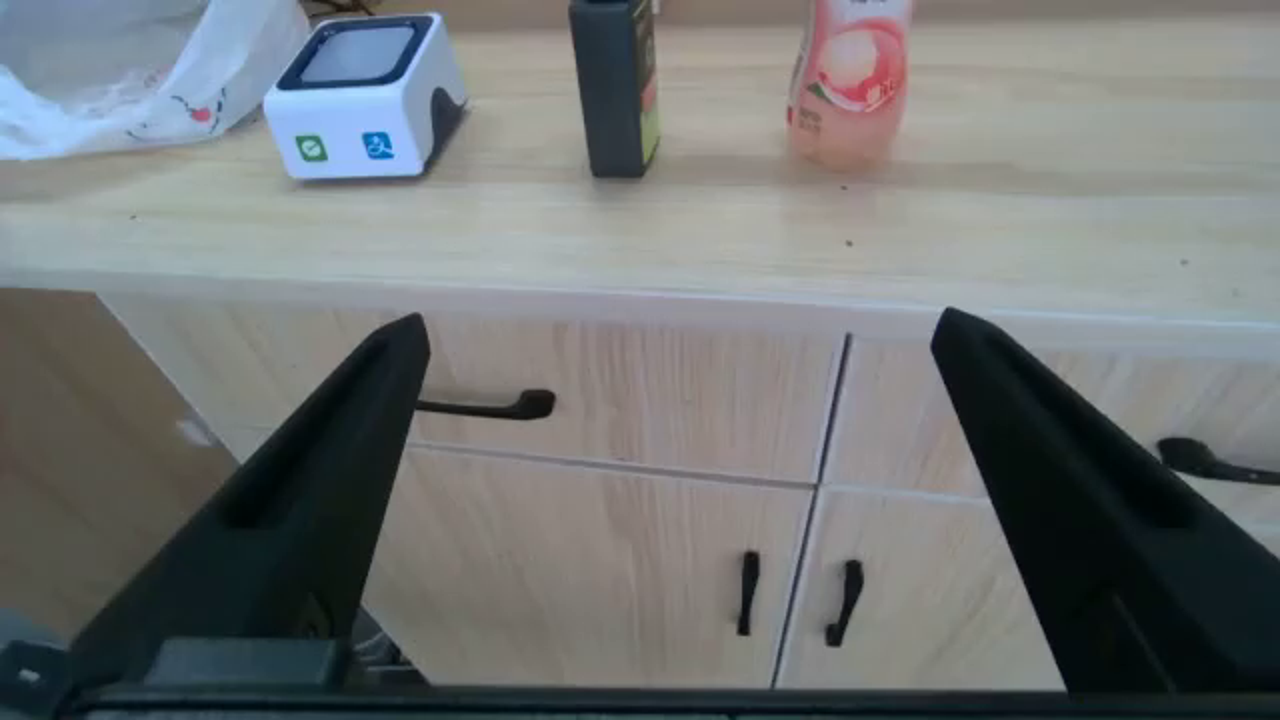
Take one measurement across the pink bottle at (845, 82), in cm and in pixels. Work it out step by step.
Physical size ≈ 6.3 cm
Edges: (792, 77), (907, 88)
Size in pixels = √((907 − 792)² + (88 − 77)²) = 116 px
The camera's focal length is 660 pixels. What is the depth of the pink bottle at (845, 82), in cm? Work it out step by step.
Depth = focal length × physical size ÷ size in pixels = 660 × 6.3 ÷ 116 = 35.8 cm
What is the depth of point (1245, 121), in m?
0.401
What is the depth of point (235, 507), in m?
0.078
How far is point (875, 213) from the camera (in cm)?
36.6
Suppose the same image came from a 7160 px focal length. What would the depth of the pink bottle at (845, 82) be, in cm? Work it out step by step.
Depth = focal length × physical size ÷ size in pixels = 7160 × 6.3 ÷ 116 = 388.9 cm
